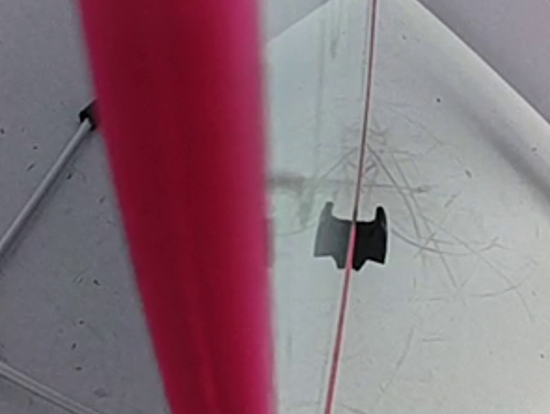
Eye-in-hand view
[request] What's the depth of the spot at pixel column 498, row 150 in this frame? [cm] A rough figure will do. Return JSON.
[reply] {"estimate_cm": 54}
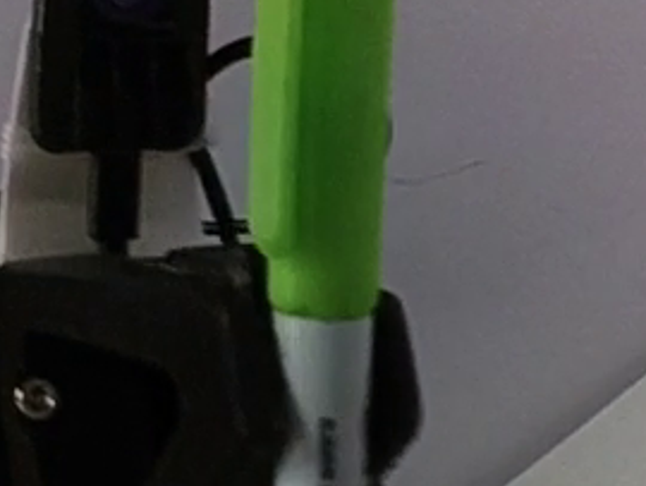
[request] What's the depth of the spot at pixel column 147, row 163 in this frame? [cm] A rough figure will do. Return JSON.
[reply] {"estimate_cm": 16}
